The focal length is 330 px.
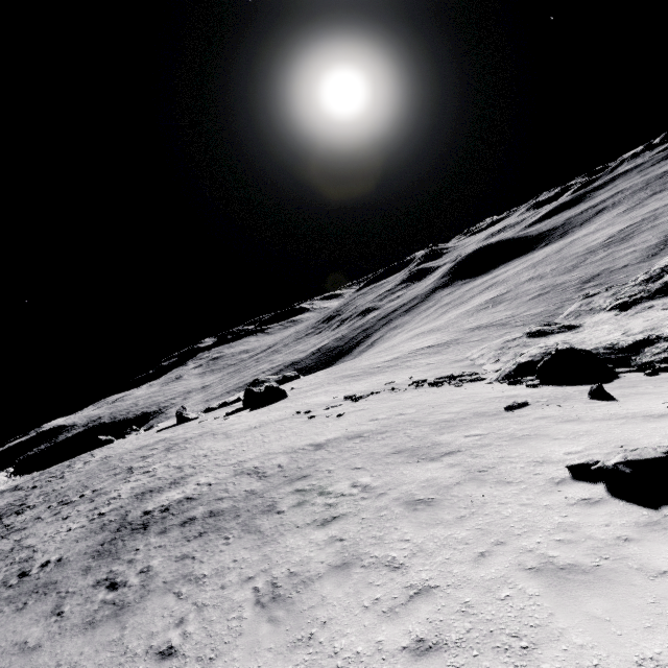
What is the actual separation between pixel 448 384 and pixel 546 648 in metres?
23.9

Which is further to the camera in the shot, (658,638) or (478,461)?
(478,461)

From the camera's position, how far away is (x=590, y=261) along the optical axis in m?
64.3

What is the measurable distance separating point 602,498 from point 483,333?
149ft

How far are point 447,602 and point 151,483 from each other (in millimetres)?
21104

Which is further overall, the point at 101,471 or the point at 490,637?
the point at 101,471

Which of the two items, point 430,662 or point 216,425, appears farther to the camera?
point 216,425

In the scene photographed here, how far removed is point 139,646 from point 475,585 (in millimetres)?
7859

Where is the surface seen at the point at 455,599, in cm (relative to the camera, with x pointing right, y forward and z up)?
(195, 536, -427)

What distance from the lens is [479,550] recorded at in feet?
20.6

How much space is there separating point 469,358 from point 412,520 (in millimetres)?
31328

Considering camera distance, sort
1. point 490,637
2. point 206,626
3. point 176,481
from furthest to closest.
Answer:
point 176,481, point 206,626, point 490,637

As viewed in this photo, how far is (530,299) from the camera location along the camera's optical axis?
5909 centimetres

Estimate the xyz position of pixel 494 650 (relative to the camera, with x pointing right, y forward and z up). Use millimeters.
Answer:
(2059, 4293, -4072)

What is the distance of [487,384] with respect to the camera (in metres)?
23.2

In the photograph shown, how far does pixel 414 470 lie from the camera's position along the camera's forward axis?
10.9 meters

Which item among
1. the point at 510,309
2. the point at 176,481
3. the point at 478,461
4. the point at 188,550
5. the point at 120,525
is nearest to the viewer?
the point at 478,461

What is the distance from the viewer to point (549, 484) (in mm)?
7461

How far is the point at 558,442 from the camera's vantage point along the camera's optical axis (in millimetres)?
9234

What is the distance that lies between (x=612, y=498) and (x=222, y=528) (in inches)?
446

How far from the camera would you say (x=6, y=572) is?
16609 millimetres

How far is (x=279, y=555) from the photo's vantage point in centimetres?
895

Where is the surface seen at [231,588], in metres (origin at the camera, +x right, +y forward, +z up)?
(-2.59, 8.41, -6.40)
